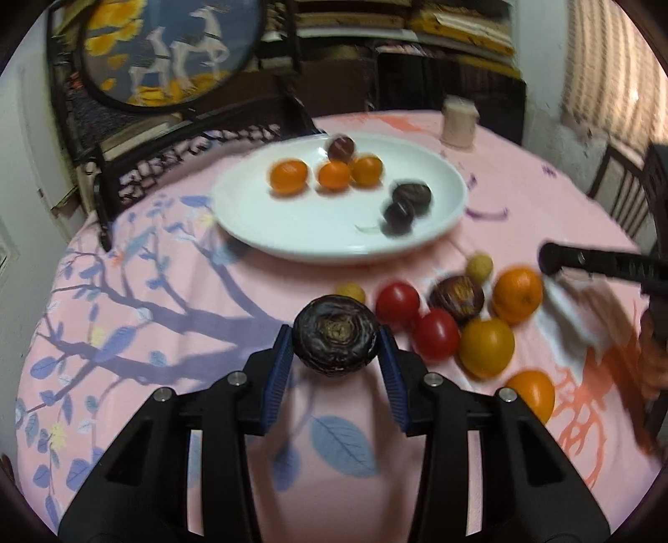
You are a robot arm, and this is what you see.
<question>How far off is the flat dark brown fruit at pixel [335, 341] from whoever took this picture? Report lengths in inches.</question>
<answer>4.4 inches.</answer>
<question>What's the camera depth reading for the white oval plate at pixel [292, 234]? Report lengths in inches.</question>
<answer>8.8 inches.</answer>
<question>Distance of the point at [439, 314] relative to the white oval plate at pixel [292, 234]? Report lengths in inches.</question>
<answer>5.5 inches.</answer>
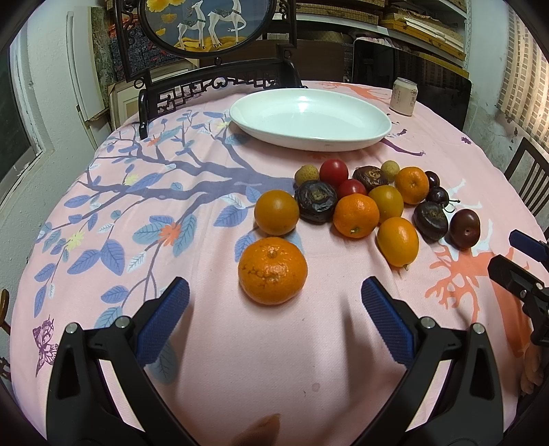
<question>How far off is the point at [103, 292] from whoever took this picture? Report lengths in inches.</question>
<answer>5.2 inches.</answer>
<question>What's the camera depth reading for the large mandarin at pixel [273, 271]? Report lengths in inches.</question>
<answer>4.7 inches.</answer>
<question>Distance of the large mandarin at pixel [273, 271] relative to the point at [380, 72]? Report lengths in inches.</question>
<answer>114.0 inches.</answer>
